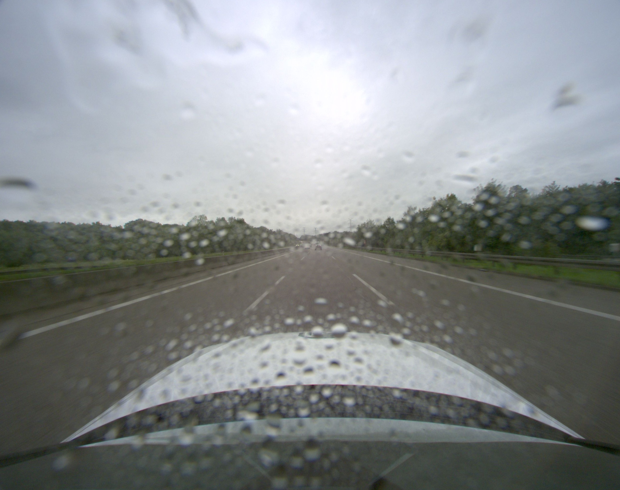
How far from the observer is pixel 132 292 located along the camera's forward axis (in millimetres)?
8055

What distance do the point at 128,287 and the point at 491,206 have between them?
2690cm

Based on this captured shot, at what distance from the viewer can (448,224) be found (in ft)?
84.5

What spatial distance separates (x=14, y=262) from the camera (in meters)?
37.8

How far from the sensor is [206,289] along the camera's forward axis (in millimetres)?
8393

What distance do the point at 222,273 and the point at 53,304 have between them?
7.00 metres

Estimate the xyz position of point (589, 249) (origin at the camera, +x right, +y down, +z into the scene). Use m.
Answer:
(47.67, 1.02, 40.17)

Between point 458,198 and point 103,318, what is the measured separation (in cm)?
3163

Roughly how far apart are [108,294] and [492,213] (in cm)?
2818

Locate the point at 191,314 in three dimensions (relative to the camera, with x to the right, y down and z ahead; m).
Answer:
(-2.88, 1.63, 5.45)

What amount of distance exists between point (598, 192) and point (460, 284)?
56478 millimetres

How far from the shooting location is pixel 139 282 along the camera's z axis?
9585 mm

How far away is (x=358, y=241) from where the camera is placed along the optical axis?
72252mm

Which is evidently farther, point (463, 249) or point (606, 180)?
point (606, 180)

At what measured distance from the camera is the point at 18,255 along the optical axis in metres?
37.8

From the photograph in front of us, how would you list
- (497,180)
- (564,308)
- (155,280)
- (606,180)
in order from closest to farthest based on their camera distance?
(564,308), (155,280), (497,180), (606,180)

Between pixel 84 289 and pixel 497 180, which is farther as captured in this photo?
pixel 497 180

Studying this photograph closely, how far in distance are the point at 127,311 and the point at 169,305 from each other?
2.83 ft

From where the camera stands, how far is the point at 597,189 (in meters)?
41.1

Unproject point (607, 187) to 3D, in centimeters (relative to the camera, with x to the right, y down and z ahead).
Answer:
(5351, -1011, 4229)

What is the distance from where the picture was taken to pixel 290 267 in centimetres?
1651

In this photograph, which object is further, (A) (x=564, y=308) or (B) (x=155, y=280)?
(B) (x=155, y=280)

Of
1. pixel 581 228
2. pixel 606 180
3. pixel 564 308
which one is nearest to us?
pixel 564 308
